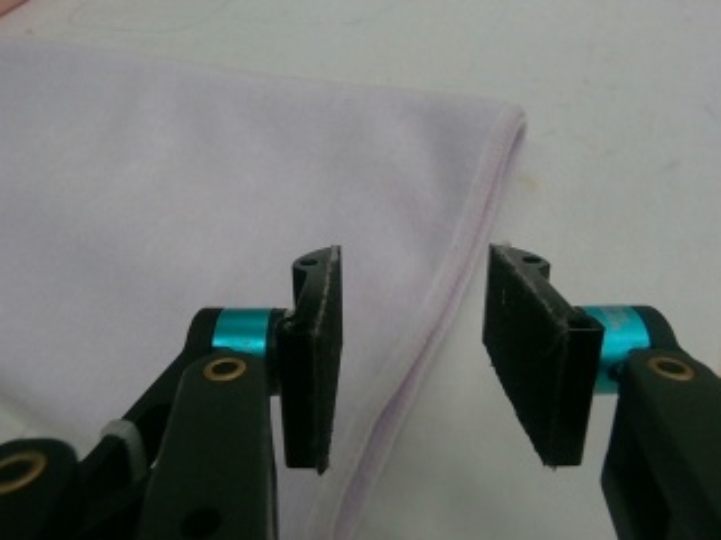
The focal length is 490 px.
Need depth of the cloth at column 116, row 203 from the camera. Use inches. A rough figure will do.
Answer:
I'd say 9 in.
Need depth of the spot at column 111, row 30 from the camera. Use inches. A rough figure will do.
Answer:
I'd say 14 in.
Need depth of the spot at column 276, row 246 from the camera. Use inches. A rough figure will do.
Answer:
I'd say 8 in.
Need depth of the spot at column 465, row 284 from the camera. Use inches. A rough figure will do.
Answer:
I'd say 7 in.
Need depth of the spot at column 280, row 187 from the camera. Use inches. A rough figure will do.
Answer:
I'd say 9 in.
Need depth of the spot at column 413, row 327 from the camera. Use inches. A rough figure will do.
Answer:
I'd say 7 in.
